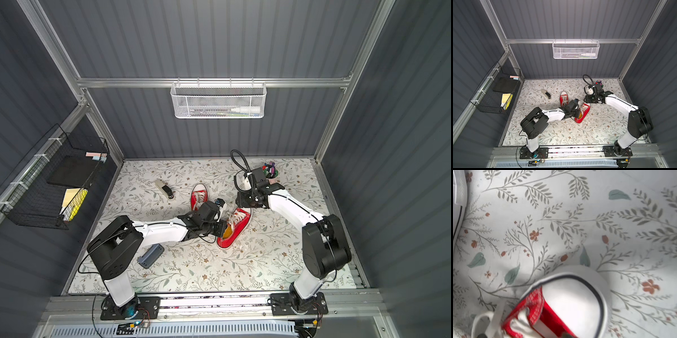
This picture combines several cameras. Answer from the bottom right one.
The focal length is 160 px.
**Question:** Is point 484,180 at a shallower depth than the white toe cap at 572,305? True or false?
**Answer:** false

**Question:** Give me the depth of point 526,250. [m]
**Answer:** Close to 0.206 metres.

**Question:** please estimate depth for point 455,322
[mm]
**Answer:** I'd estimate 211 millimetres.

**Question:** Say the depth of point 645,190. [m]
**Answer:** Roughly 0.197 metres from the viewpoint.

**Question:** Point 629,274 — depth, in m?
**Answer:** Estimated at 0.194 metres.

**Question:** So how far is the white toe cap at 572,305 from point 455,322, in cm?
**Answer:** 19.7 centimetres or so.

